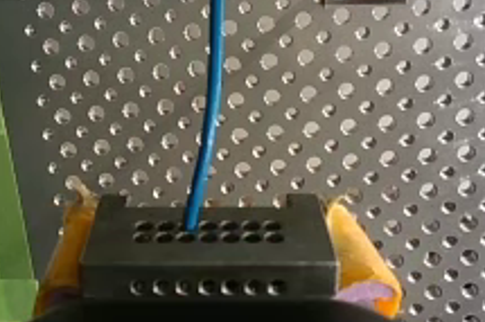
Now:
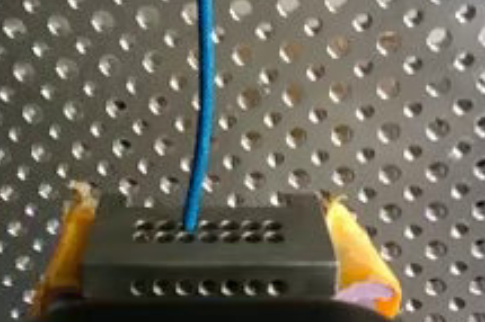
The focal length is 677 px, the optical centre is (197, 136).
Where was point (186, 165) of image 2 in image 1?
out of view
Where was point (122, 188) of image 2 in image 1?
out of view
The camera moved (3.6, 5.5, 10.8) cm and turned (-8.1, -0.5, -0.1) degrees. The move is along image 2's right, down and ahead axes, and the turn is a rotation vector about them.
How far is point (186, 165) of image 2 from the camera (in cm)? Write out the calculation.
In image 1: out of view, so can't triangulate
Depth by eye ≈ 31.7 cm
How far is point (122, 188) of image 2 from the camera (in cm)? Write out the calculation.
In image 1: out of view, so can't triangulate
Depth by eye ≈ 32.3 cm
